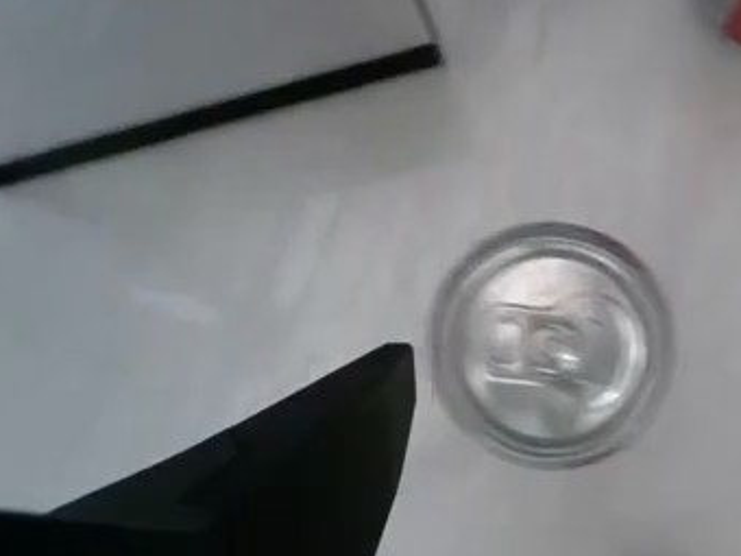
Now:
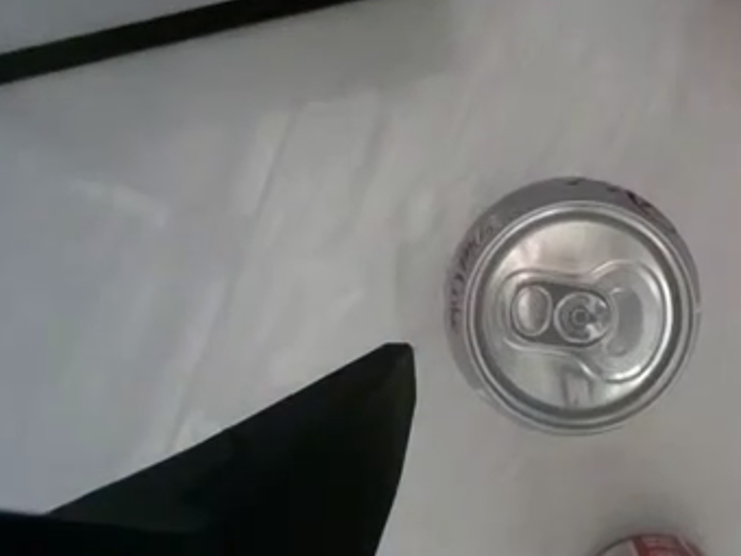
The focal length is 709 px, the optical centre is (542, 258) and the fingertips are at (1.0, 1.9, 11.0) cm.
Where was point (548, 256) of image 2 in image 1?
[521, 291]
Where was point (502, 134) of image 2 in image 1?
[502, 204]
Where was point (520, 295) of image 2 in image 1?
[497, 329]
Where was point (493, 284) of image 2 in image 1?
[471, 319]
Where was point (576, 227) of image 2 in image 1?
[547, 264]
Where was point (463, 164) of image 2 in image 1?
[471, 239]
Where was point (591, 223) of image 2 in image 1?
[561, 259]
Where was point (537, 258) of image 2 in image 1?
[511, 294]
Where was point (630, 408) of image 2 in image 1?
[612, 439]
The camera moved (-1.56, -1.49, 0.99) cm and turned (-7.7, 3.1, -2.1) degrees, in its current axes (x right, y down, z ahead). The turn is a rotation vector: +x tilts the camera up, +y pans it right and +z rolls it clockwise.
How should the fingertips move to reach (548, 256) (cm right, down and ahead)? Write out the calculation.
In image 1: (521, 291)
Lens distortion: small
Corrected for the turn = (521, 291) rotated by (7.7, -3.1, 2.1) degrees = (483, 194)
Shift in x = 483 - 548 = -65 px
Pixels from centre = 483 - 542 = -59 px
Depth = (focal length · move right - pixels from centre · move ahead) / shift = (709 · (-1.56) - (-59) · 0.99) / (-65) = (-1106.04 - (-58.41)) / (-65) = -1047.63 / (-65) = 16.1 cm
Right of the camera = (x - centre x) · depth / focal length = (548 - 542) · 16.1 / 709 = 0.1 cm
Down from the camera = (y - centre y) · depth / focal length = (256 - 258) · 16.1 / 709 = 0.0 cm
From the fingertips = (right, down, depth) - fingertips = (0.1, 0.0, 16.1) - (1.0, 1.9, 11.0) = (-0.9, -1.9, 5.1) cm
Is that point where the fingertips would close? no
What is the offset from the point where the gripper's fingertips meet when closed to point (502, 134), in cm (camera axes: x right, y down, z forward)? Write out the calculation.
In image 1: (502, 204)
Lens distortion: small
Corrected for the turn = (502, 204) rotated by (7.7, -3.1, 2.1) degrees = (466, 104)
Shift in x = 466 - 502 = -36 px
Pixels from centre = 466 - 542 = -76 px
Depth = (focal length · move right - pixels from centre · move ahead) / shift = (709 · (-1.56) - (-76) · 0.99) / (-36) = (-1106.04 - (-75.24)) / (-36) = -1030.8 / (-36) = 28.6 cm
Right of the camera = (x - centre x) · depth / focal length = (502 - 542) · 28.6 / 709 = -1.6 cm
Down from the camera = (y - centre y) · depth / focal length = (134 - 258) · 28.6 / 709 = -5.0 cm
From the fingertips = (right, down, depth) - fingertips = (-1.6, -5.0, 28.6) - (1.0, 1.9, 11.0) = (-2.6, -6.9, 17.6) cm
Is that point where the fingertips would close? no
